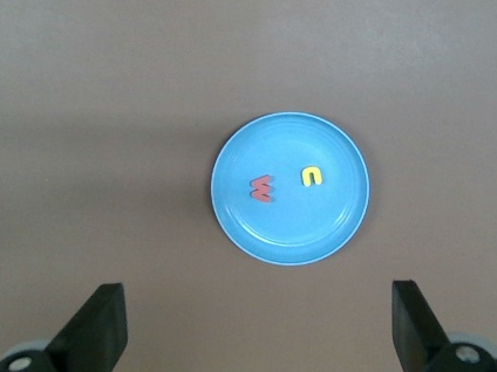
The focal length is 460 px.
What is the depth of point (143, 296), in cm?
61.0
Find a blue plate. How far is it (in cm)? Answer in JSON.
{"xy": [291, 186], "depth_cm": 58.5}
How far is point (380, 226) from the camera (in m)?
0.596
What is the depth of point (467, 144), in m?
0.583
